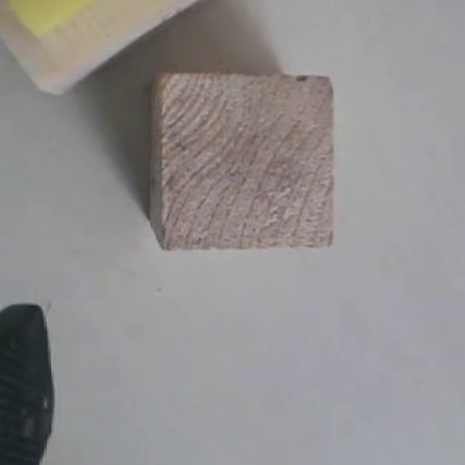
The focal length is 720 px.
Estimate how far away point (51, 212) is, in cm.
23.8
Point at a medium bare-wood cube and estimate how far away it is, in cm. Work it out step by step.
Location: (243, 144)
Edges: (242, 75), (242, 247)
Apparent size = 247 - 75 = 172 px
True size ≈ 4.8 cm
Distance = focal length * true size / apparent size = 720 * 4.8 / 172 = 20.1 cm
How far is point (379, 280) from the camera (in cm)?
26.3
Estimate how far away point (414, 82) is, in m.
0.263
